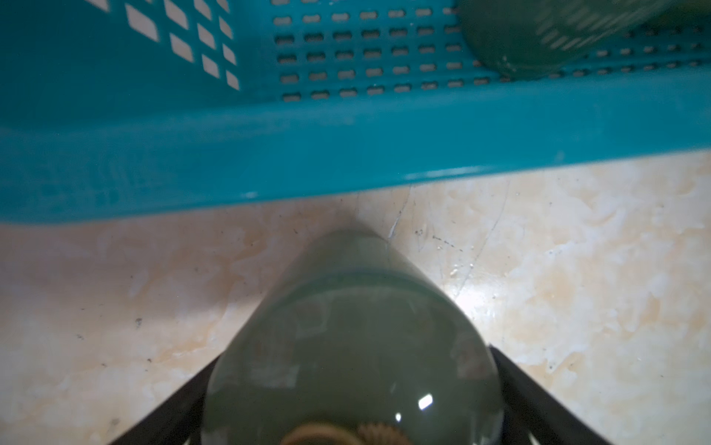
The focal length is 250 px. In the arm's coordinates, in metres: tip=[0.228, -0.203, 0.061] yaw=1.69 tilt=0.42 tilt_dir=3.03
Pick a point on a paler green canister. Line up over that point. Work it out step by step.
Paler green canister: pixel (524, 36)
Going straight down, the gripper lands at: (349, 303)
Gap right in the picture: about 0.079 m
Gap up in the picture: about 0.127 m
Picture right, in the arm's axes = (cos(yaw), sin(yaw)) = (cos(1.69), sin(1.69)) = (-0.119, 0.993)
Picture up, in the arm's axes = (-sin(yaw), cos(yaw)) = (-0.993, -0.119)
Move = gap right * picture right + gap up * picture up = 0.079 * (-0.119, 0.993) + 0.127 * (-0.993, -0.119) = (-0.136, 0.063) m
Goal = tip + move = (0.228, -0.203) + (-0.136, 0.063) = (0.092, -0.140) m
Distance to move = sqrt((-0.136)^2 + 0.063^2) = 0.150 m
Lined up already (within 0.02 m)? 0.150 >= 0.02, so no
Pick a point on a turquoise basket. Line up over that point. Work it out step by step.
Turquoise basket: pixel (275, 71)
Going straight down, the gripper lands at: (349, 303)
Gap right in the picture: about -0.039 m
Gap up in the picture: about 0.121 m
Picture right, in the arm's axes = (cos(yaw), sin(yaw)) = (cos(1.69), sin(1.69)) = (-0.119, 0.993)
Picture up, in the arm's axes = (-sin(yaw), cos(yaw)) = (-0.993, -0.119)
Move = gap right * picture right + gap up * picture up = -0.039 * (-0.119, 0.993) + 0.121 * (-0.993, -0.119) = (-0.116, -0.053) m
Goal = tip + move = (0.228, -0.203) + (-0.116, -0.053) = (0.112, -0.256) m
Distance to move = sqrt((-0.116)^2 + (-0.053)^2) = 0.128 m
Lined up already (within 0.02 m)? 0.128 >= 0.02, so no
